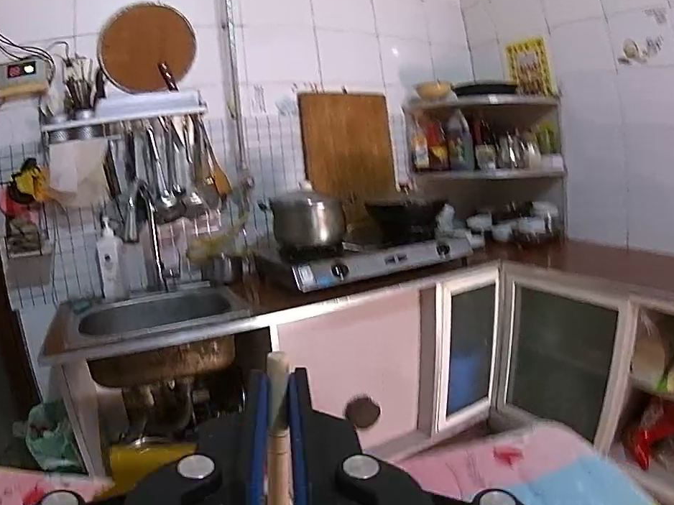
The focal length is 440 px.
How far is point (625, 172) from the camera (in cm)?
136.7
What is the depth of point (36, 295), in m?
1.45
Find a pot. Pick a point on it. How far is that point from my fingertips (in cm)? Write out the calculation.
Where the fingertips would meet: pixel (278, 387), depth ≈ 12.9 cm
Pot: pixel (307, 220), depth ≈ 137.3 cm
Forward = object depth - fingertip depth = 137.3 - 12.9 = 124.4 cm
Right of the fingertips ≈ 9.8 cm
Down from the fingertips ≈ -17.7 cm
Total distance = sqrt(forward^2 + right^2 + down^2) = sqrt(124.4^2 + 9.8^2 + (-17.7)^2) = 126.0 cm
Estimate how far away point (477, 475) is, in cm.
42.5
